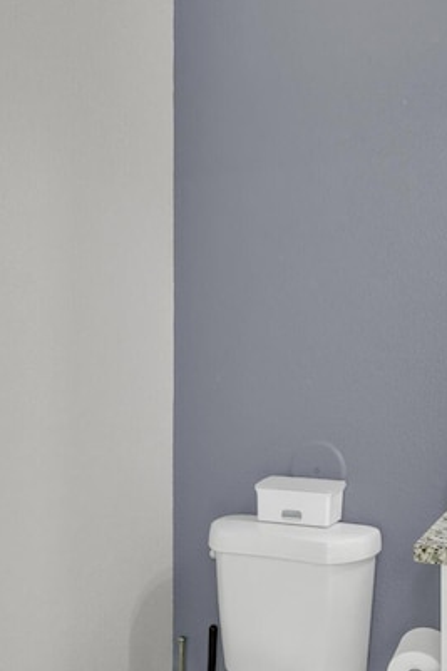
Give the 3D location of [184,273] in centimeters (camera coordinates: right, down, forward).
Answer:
(-10, -17, 224)

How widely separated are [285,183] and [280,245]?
0.17 meters

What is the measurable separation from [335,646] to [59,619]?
0.65 m

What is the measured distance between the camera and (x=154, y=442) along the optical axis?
216cm

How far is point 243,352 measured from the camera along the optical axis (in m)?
2.13

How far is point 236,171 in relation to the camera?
7.10 feet

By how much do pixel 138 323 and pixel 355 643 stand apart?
1.00m

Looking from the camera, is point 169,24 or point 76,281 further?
point 169,24

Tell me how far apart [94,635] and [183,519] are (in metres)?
0.42

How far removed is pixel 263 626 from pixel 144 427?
2.06 feet

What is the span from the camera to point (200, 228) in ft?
7.27

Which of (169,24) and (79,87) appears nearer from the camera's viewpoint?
(79,87)

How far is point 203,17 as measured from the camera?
2.25 metres

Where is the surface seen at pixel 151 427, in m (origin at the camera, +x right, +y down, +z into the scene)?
(-0.19, 0.26, 2.15)

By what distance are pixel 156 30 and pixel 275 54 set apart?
0.35 meters

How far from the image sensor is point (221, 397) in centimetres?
217

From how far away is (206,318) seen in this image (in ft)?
7.21

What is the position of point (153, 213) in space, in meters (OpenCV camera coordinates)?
(-0.18, -0.33, 2.18)

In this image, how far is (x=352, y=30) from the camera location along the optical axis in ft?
6.57

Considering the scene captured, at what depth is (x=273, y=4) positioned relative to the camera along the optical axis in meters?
2.13
